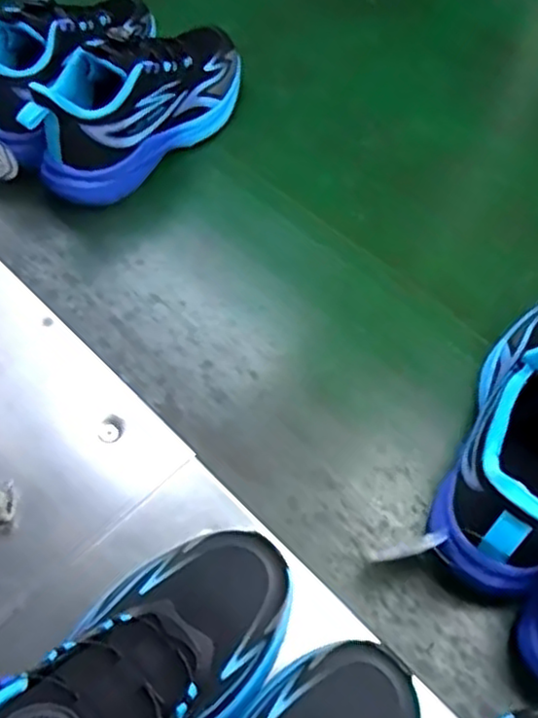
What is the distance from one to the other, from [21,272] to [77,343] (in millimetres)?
100

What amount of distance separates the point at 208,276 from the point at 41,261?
0.142 metres

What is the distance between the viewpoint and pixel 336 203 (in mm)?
640

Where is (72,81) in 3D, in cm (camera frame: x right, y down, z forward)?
(-17.0, -24.1, 58.8)

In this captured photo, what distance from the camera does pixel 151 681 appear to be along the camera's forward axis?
32.9cm

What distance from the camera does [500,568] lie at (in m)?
0.421

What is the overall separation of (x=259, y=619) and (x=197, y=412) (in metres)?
0.177

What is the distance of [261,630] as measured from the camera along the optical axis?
0.374 meters

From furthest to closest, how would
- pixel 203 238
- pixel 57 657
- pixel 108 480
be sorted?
pixel 203 238 > pixel 108 480 > pixel 57 657

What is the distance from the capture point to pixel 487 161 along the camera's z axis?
2.151 ft

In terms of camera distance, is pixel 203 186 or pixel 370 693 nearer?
pixel 370 693

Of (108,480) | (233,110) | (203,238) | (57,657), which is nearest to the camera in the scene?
(57,657)

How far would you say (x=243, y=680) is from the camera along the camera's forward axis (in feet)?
1.222

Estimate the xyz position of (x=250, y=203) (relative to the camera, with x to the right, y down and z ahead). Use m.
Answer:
(-0.018, -0.146, 0.646)

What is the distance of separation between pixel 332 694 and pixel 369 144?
1.608 feet

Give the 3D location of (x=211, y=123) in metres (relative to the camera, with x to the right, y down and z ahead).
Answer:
(-0.057, -0.233, 0.676)

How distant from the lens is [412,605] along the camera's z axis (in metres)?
0.454

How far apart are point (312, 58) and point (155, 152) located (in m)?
0.220

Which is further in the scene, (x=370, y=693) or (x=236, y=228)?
(x=236, y=228)

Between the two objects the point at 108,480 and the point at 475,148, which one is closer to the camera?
the point at 108,480

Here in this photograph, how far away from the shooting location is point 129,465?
1.559 feet

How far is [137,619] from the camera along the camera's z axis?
35.8 centimetres

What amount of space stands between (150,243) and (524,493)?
0.383 metres
